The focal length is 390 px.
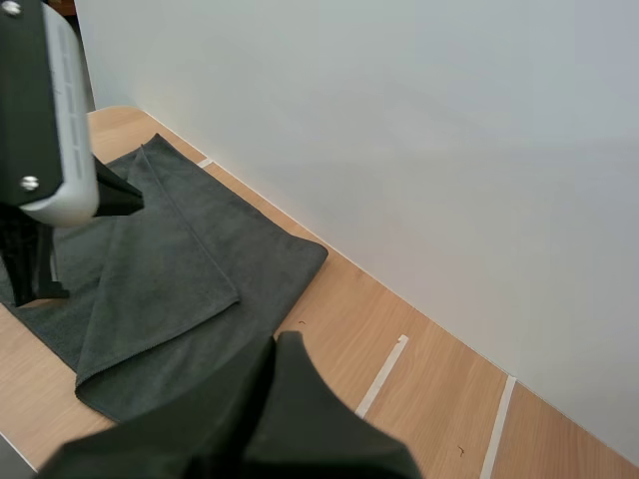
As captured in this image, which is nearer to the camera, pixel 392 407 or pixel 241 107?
pixel 392 407

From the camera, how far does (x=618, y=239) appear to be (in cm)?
39.4

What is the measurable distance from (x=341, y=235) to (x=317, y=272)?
7.3cm

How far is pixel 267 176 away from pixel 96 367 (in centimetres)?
36.7

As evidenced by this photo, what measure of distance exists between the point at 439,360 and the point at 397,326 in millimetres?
75

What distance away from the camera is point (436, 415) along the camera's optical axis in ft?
1.64

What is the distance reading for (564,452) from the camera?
20.28 inches

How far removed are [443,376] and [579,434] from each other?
209 mm

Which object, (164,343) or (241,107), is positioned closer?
(164,343)

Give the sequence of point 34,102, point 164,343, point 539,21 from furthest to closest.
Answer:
point 164,343 > point 539,21 > point 34,102

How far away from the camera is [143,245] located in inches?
20.80

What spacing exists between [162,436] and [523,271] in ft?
1.63

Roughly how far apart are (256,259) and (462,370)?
34.0 cm

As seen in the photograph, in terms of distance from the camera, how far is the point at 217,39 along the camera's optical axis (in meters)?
0.55

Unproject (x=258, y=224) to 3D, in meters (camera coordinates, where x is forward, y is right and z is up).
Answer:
(0.620, -0.105, 0.031)

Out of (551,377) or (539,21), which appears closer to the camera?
(539,21)

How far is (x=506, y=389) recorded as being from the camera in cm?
55.6

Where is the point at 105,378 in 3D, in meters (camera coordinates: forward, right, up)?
(0.410, -0.233, -0.145)

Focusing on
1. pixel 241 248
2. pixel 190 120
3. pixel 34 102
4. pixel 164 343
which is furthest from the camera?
pixel 190 120

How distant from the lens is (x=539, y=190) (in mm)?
412

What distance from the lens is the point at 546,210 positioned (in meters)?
0.42

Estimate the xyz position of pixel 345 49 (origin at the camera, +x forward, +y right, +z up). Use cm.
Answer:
(44.9, 2.6, 22.6)

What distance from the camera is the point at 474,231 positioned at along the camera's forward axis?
48.1cm
